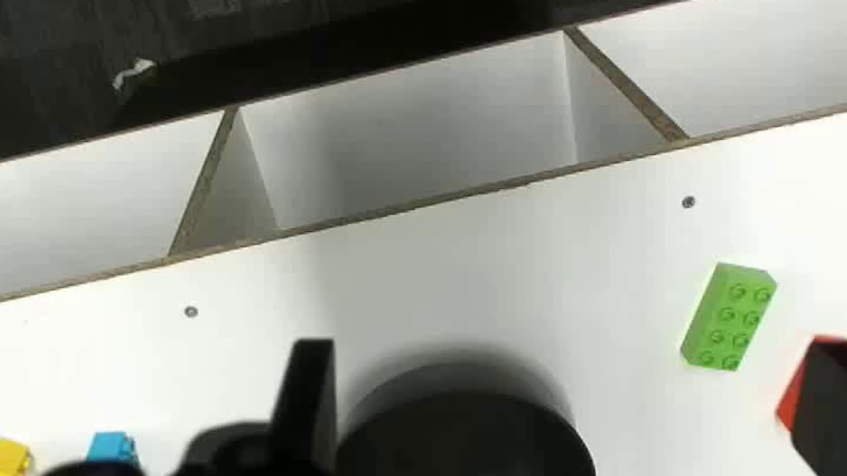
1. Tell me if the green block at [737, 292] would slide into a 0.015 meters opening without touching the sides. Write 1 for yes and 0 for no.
0
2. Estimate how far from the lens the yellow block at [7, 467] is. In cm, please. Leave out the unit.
53.6
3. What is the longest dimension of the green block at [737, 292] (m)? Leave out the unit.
0.068
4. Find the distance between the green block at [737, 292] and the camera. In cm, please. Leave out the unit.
51.7
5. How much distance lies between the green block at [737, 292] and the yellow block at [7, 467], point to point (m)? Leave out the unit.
0.463
